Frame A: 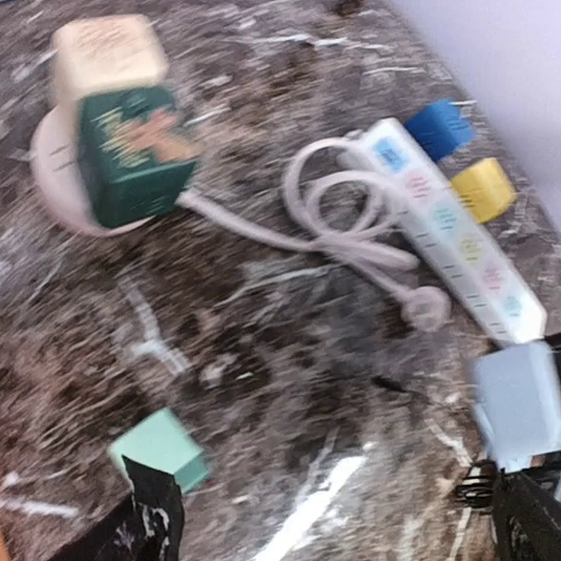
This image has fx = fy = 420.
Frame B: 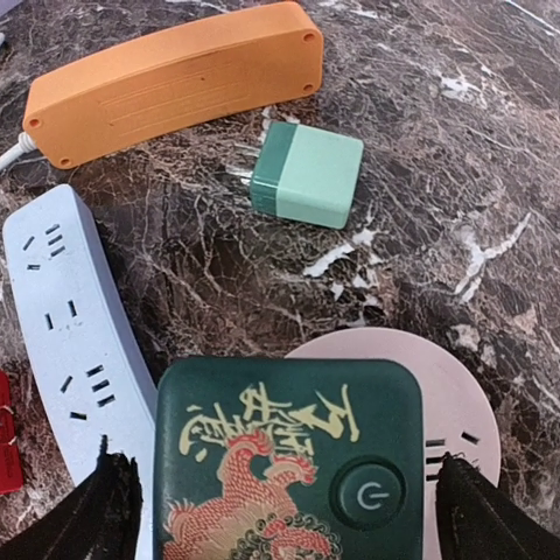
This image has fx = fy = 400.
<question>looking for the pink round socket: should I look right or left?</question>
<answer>right</answer>
